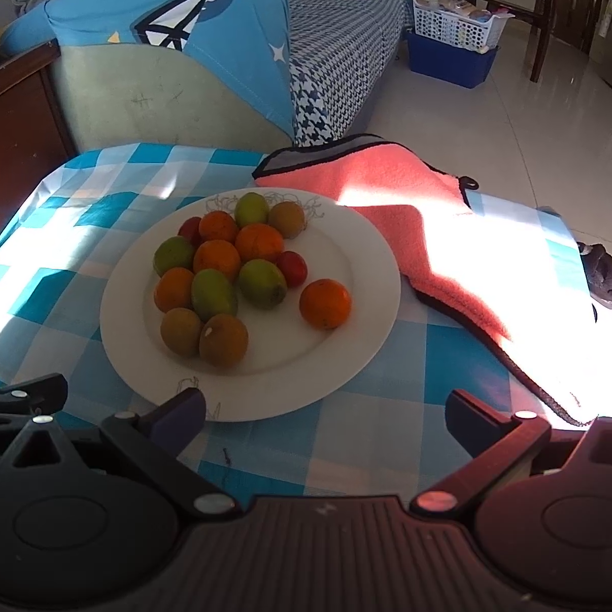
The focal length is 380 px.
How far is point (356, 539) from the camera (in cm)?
4.8
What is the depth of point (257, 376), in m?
0.21
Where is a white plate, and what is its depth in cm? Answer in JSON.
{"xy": [294, 364], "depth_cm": 21.1}
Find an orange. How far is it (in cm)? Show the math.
Pixel: (325, 302)
Edge pixels: (299, 303), (351, 303)
Size in the image = 351 - 299 = 52 px
Physical size ≈ 3.0 cm
Depth = focal length × physical size / size in the image = 380 × 3.0 / 52 = 21.9 cm
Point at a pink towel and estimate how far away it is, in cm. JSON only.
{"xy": [455, 259], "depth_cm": 24.4}
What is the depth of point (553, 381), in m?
0.20
